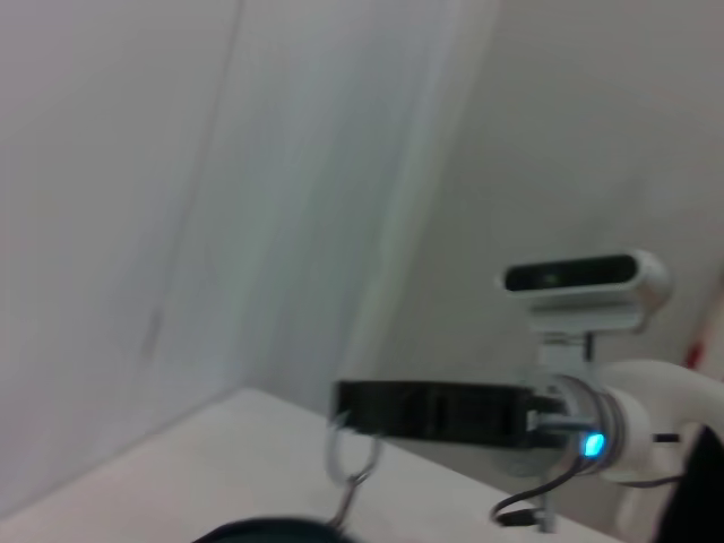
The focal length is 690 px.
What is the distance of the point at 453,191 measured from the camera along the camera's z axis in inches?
54.35

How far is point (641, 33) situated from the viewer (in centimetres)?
127.4

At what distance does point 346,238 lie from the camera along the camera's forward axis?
1007 millimetres

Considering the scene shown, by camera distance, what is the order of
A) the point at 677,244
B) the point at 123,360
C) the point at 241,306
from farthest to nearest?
1. the point at 677,244
2. the point at 241,306
3. the point at 123,360

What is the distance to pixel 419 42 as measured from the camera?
96.6 cm

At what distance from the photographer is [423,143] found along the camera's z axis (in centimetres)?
119.8

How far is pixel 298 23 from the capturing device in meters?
0.624

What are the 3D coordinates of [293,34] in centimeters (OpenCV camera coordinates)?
(-5.5, -21.7, 62.5)

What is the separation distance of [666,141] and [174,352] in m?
1.043

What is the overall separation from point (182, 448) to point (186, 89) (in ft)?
1.160

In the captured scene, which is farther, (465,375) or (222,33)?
(465,375)

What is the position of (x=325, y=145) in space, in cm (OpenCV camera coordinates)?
(-3.4, -14.9, 79.6)

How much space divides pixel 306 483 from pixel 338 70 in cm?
43.4

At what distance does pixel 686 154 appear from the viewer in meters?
1.301

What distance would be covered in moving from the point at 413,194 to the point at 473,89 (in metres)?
0.250

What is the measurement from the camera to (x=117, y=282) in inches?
20.60

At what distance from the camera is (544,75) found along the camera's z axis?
1.316 metres

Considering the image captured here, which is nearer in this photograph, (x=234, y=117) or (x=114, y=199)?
(x=114, y=199)

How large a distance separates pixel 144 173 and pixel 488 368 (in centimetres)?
105.6

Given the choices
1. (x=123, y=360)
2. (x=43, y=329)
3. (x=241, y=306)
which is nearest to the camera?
(x=43, y=329)

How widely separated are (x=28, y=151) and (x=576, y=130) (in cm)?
113.0

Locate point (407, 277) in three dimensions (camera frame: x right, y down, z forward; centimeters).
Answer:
(11.0, 0.7, 142.5)

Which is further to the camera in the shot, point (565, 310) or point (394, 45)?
point (394, 45)
